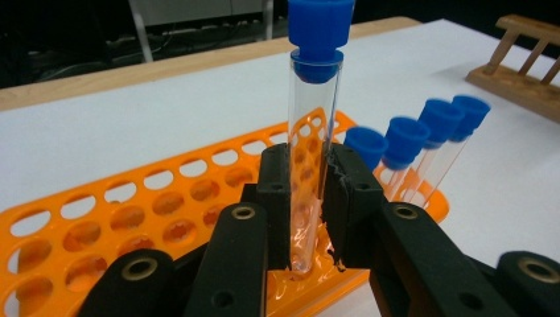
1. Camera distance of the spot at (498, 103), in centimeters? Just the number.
36.7
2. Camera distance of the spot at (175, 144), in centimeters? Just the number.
27.7
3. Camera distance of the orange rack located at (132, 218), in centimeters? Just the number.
16.3
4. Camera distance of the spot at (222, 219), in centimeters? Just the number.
6.9
